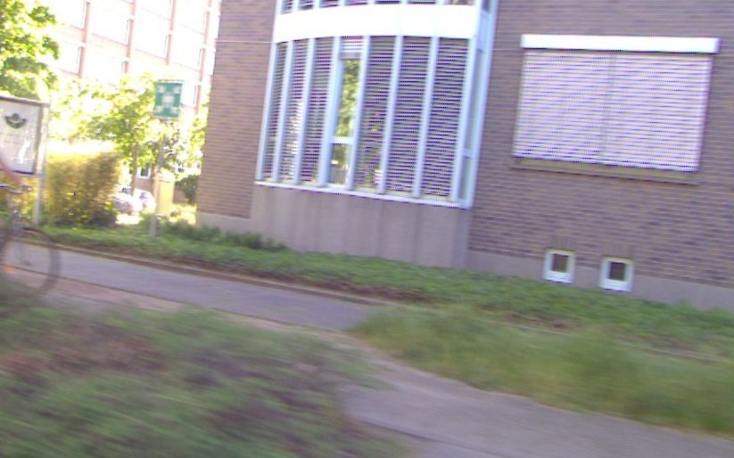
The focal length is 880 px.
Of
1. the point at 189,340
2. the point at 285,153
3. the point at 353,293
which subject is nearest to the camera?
the point at 189,340

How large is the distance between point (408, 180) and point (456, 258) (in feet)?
5.50

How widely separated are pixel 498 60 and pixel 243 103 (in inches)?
224

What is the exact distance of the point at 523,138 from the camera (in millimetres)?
17081

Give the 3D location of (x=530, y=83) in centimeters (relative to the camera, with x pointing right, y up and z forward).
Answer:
(300, 265, 1711)

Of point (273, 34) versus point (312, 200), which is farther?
point (273, 34)

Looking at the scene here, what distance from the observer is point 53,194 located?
16.4m

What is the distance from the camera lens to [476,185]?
57.5 ft

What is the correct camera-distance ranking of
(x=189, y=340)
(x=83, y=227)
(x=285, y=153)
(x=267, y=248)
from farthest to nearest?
1. (x=285, y=153)
2. (x=83, y=227)
3. (x=267, y=248)
4. (x=189, y=340)

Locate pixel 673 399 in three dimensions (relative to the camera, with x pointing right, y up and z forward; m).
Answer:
(2.29, -1.25, 7.08)

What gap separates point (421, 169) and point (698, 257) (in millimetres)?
4958

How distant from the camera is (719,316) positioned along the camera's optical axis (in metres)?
13.4

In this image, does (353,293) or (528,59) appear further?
(528,59)

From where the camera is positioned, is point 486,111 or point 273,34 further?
point 273,34

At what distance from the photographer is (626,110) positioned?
16437 millimetres

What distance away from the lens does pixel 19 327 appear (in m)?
5.35

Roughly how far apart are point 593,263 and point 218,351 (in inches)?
511

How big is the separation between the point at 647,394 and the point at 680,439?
666mm

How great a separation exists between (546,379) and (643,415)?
79 cm

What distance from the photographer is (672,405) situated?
23.0ft

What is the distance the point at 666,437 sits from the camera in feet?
21.4

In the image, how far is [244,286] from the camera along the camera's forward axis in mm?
12094

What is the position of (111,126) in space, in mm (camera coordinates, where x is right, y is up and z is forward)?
(-9897, 3818, 32963)
